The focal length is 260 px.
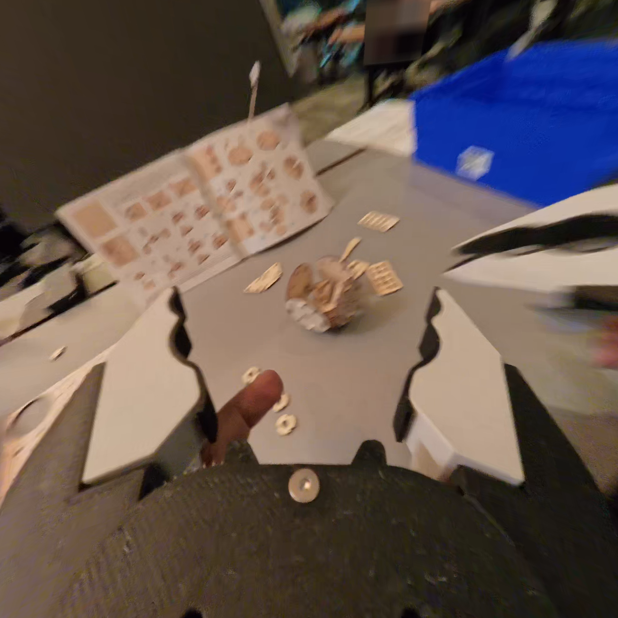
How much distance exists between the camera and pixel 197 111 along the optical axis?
373 millimetres

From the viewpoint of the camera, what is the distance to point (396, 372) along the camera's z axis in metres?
0.255

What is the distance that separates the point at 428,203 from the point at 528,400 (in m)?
0.409

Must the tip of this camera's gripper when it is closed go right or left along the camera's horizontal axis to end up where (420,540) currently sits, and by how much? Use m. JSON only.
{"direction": "right", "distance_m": 0.019}

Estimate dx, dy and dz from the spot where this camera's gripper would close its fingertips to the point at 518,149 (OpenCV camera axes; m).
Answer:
(0.261, -0.185, 0.170)

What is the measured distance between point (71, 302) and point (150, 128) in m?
0.335

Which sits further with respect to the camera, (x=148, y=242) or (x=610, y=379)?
(x=148, y=242)

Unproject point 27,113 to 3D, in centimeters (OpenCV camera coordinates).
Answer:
(-33.4, -23.2, 30.8)

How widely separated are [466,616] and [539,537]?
22mm

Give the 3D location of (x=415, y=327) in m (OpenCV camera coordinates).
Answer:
(0.115, 0.020, 0.280)

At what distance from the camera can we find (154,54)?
1.111 feet

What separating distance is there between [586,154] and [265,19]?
1.500 feet

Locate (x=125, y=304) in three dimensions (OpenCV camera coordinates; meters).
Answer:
(-0.310, -0.008, 0.438)

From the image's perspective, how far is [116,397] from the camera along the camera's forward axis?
2.80 inches

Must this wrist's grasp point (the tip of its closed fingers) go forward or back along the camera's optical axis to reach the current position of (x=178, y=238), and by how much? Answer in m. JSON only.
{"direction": "forward", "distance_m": 0.240}

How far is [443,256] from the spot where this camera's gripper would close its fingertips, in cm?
25.6

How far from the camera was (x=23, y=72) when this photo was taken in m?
0.298

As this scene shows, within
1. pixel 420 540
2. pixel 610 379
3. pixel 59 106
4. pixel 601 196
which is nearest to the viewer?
pixel 420 540

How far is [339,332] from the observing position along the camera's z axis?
300 millimetres

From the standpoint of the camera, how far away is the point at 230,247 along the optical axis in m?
0.418

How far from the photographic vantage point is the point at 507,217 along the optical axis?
0.347 m

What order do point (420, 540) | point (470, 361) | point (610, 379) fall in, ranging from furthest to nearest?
point (610, 379), point (470, 361), point (420, 540)

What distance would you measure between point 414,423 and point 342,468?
2.6 centimetres

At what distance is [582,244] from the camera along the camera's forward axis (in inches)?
5.51

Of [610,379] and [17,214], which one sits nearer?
[610,379]

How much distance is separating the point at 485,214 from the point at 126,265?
52.0 centimetres
